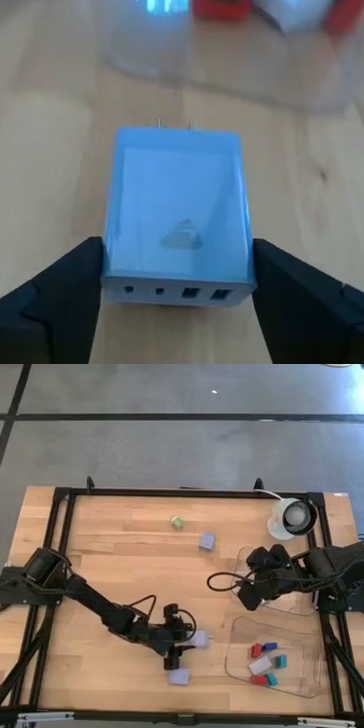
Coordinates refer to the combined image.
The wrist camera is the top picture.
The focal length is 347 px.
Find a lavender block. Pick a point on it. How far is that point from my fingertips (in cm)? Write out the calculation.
Where the fingertips would meet: at (174, 253), depth: about 11.0 cm
Lavender block: at (178, 216), depth: about 10.7 cm
Ahead = object depth - fingertip depth = 10.7 - 11.0 = -0.3 cm
Right of the fingertips: about 0.1 cm
Down from the fingertips: about -1.2 cm
Total distance = sqrt(ahead^2 + right^2 + down^2) = sqrt((-0.3)^2 + 0.1^2 + (-1.2)^2) = 1.2 cm
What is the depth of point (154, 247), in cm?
10.2
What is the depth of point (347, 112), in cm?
18.7
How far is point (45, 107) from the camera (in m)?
0.181
